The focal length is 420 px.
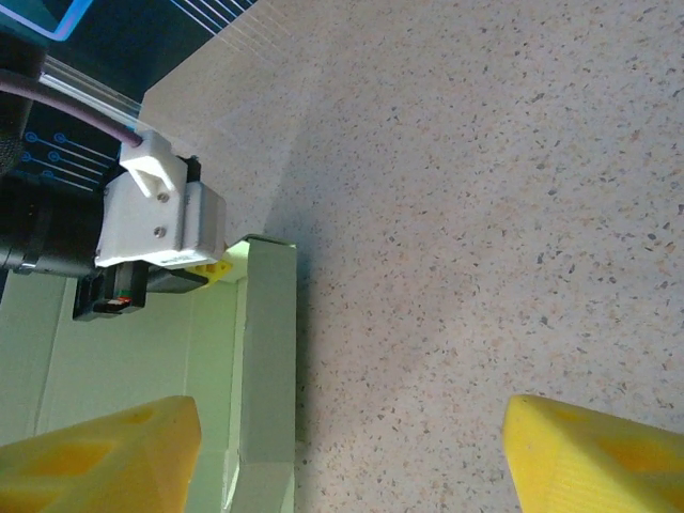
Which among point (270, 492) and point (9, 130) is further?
point (270, 492)

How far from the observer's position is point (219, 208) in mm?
241

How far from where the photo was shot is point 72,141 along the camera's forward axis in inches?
30.17

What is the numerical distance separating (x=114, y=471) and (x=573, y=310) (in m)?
0.20

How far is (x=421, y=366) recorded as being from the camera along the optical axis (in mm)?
244

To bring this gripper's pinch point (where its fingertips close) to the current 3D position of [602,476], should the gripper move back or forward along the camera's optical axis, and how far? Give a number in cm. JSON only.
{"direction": "back", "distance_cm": 3.3}

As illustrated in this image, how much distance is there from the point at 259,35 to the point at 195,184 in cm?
36.8

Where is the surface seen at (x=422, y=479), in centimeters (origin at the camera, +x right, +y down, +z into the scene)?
(4.3, 11.8, 22.5)

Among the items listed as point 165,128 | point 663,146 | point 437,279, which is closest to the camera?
point 663,146

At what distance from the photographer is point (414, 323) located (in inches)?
10.04

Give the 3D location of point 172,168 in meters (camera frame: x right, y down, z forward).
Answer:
(-0.090, -0.049, 0.219)

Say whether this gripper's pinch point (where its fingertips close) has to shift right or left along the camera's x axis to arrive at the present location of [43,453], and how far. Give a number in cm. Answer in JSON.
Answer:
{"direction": "left", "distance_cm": 5.1}

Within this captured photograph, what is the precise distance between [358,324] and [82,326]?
0.641 ft

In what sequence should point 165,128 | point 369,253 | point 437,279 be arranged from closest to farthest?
point 437,279, point 369,253, point 165,128

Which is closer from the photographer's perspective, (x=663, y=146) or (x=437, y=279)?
(x=663, y=146)

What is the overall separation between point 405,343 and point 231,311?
0.17 metres

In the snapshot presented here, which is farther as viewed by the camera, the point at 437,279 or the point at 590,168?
the point at 437,279

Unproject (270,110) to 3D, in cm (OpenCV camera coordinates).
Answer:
(-7.7, -15.9, 44.1)

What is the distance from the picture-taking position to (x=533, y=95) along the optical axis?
0.24 m

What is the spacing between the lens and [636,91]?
0.672 feet

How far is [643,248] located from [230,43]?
1.837 ft

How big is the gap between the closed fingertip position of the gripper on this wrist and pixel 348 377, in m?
0.19

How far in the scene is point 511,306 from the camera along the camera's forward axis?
0.716 ft

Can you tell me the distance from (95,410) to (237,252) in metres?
0.14

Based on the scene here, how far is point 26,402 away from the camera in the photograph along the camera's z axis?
0.27 metres

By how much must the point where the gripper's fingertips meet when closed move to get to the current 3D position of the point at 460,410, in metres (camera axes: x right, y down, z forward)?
(0.060, 0.045, 0.128)

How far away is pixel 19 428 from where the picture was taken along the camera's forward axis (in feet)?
0.86
